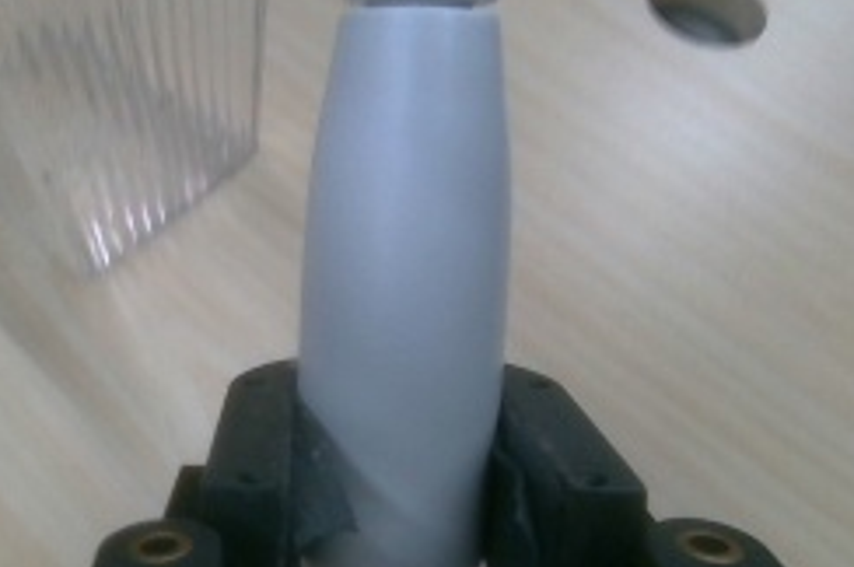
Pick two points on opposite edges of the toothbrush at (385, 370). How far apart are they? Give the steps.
Physical size ≈ 2.3 cm
Opposite edges: (298, 366), (501, 376)
Size in pixels = √((501 - 298)² + (376 - 366)²) = 203 px
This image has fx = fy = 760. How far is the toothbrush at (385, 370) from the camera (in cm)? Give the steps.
Distance = focal length · physical size / size in pixels = 760 · 2.3 / 203 = 8.6 cm
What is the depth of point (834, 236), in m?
0.26
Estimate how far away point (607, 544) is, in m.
0.07
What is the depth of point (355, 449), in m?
0.09
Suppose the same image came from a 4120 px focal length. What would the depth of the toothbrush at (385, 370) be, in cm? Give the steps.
Distance = focal length · physical size / size in pixels = 4120 · 2.3 / 203 = 46.7 cm
